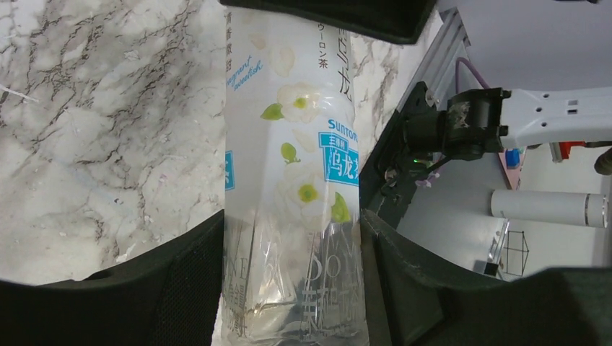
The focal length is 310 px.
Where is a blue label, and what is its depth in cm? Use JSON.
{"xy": [341, 158], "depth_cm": 12.4}
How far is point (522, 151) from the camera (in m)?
0.855
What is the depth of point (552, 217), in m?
0.671
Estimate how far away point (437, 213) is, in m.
0.585
